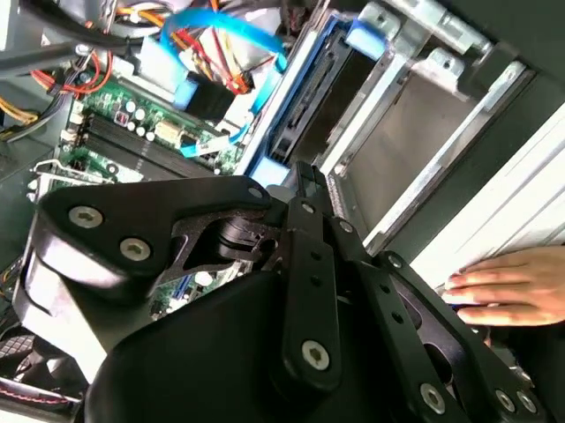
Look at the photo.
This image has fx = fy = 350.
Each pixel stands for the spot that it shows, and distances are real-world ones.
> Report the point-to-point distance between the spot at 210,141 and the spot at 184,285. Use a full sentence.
The spot at 210,141 and the spot at 184,285 sit about 20.6cm from each other.
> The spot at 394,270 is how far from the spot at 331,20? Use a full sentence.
The actual distance between the spot at 331,20 and the spot at 394,270 is close to 11.3cm.
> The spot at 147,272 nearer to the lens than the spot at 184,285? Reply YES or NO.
YES
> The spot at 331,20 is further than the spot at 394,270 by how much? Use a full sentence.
From the camera, the spot at 331,20 is more distant than the spot at 394,270 by 3.7cm.
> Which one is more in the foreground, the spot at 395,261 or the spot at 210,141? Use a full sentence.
Between the spot at 395,261 and the spot at 210,141, the lens is nearest to the spot at 395,261.
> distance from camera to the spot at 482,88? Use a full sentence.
In camera coordinates, the spot at 482,88 has a depth of 14.6cm.
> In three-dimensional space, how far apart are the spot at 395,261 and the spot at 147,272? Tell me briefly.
The spot at 395,261 and the spot at 147,272 are 8.6cm apart.
